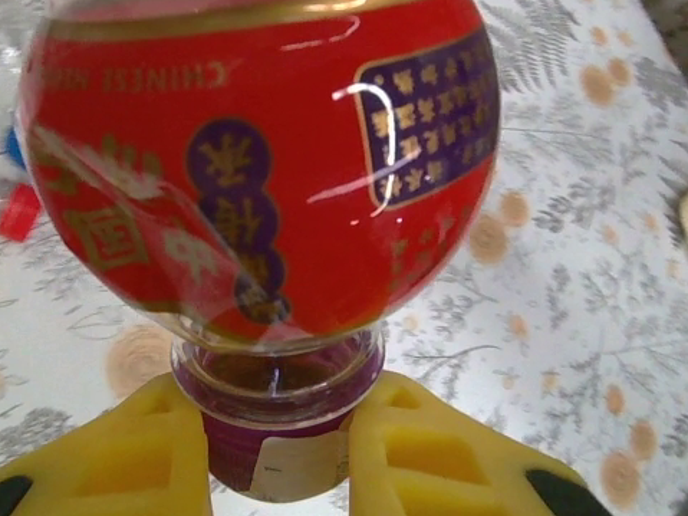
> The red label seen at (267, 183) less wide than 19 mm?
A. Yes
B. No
B. No
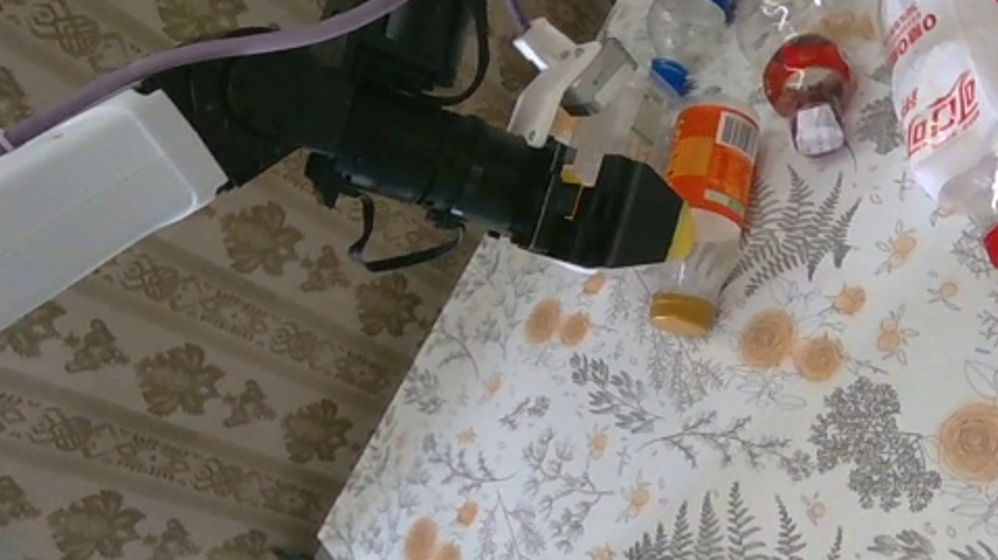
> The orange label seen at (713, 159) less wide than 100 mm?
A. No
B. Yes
B. Yes
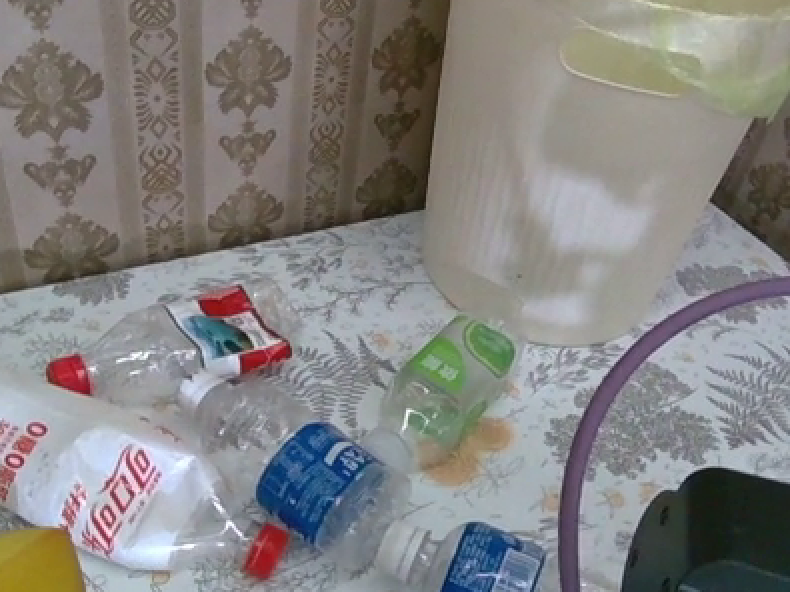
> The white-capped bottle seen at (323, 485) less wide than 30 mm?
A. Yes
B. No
B. No
